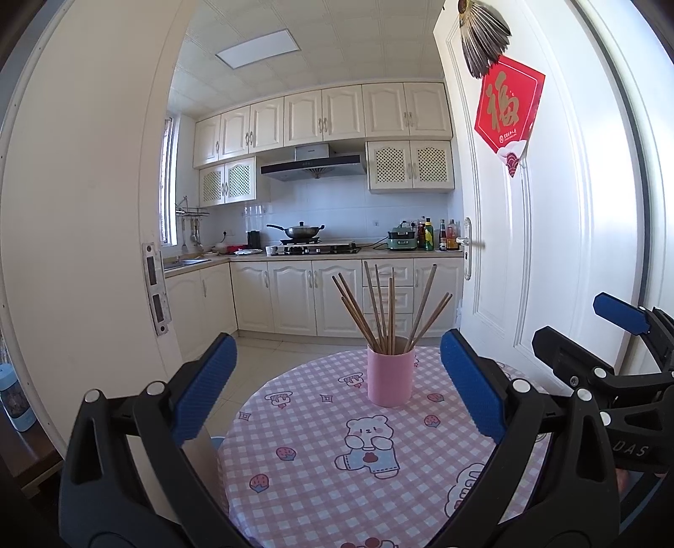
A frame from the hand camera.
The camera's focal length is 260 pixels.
Input: What distance separates the spot at pixel [397, 183] from the camera? Round it.
Output: 2.1 m
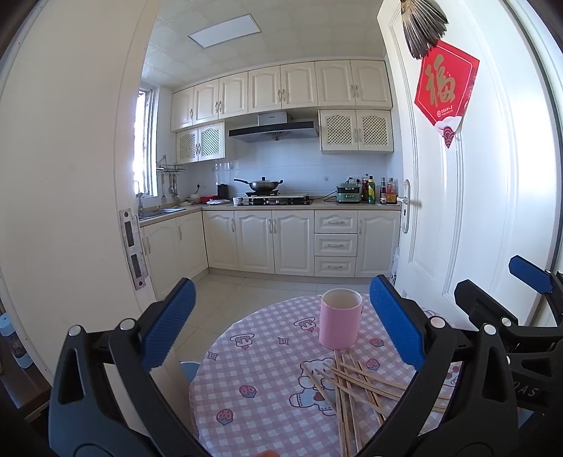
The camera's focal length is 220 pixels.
Input: What distance separates the spot at pixel [301, 328] from the camera? Round it.
Output: 0.5 m
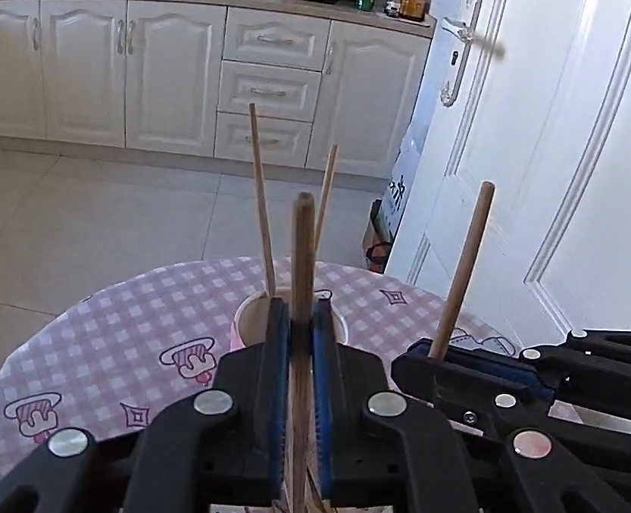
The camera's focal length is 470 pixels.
Input: What distance separates the spot at pixel [17, 190] from the camera? Round it.
Output: 1.6 m
